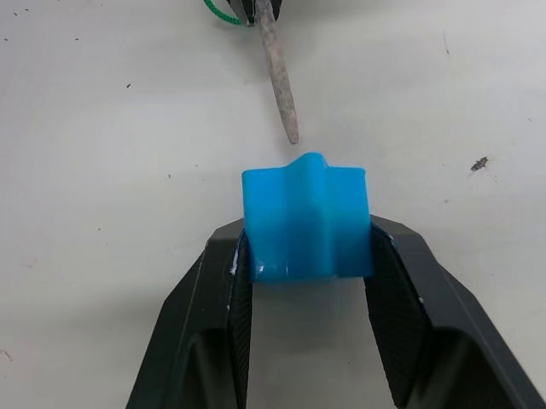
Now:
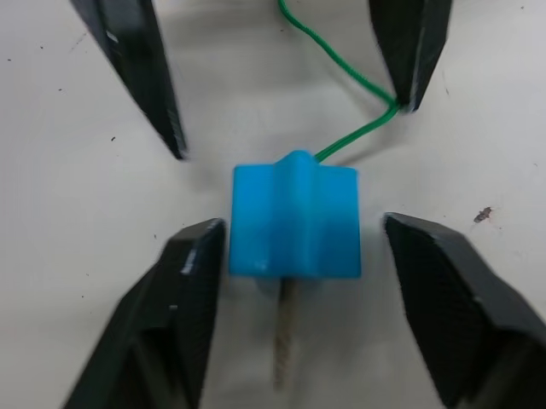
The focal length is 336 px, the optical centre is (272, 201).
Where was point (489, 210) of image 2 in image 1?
[485, 159]
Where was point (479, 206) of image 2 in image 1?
[476, 157]
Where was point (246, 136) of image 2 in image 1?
[256, 86]
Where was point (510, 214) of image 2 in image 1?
[505, 165]
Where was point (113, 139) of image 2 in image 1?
[128, 84]
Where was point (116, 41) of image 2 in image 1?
moved
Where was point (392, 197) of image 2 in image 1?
[395, 145]
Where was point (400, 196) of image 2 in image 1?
[402, 145]
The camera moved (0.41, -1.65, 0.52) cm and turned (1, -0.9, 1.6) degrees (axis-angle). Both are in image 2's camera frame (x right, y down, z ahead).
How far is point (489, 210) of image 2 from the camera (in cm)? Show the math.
Same point in image 1: (485, 159)
Lens distortion: small
Corrected for the turn = (485, 159) rotated by (-1, 0.9, -1.6) degrees = (491, 159)
Disparity in y = 159 - 210 = -51 px
Pixels from centre = 159 - 201 = -42 px
Depth = (focal length * move down - pixels from centre * move ahead) / disparity = (336 * (-1.65) - (-42) * 0.52) / (-51) = (-554.4 - (-21.84)) / (-51) = -532.56 / (-51) = 10.4 cm
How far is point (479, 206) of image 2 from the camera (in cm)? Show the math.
Same point in image 1: (476, 157)
Lens distortion: small
Corrected for the turn = (476, 157) rotated by (-1, 0.9, -1.6) degrees = (482, 157)
Disparity in y = 157 - 206 = -49 px
Pixels from centre = 157 - 201 = -44 px
Depth = (focal length * move down - pixels from centre * move ahead) / disparity = (336 * (-1.65) - (-44) * 0.52) / (-49) = (-554.4 - (-22.88)) / (-49) = -531.52 / (-49) = 10.8 cm
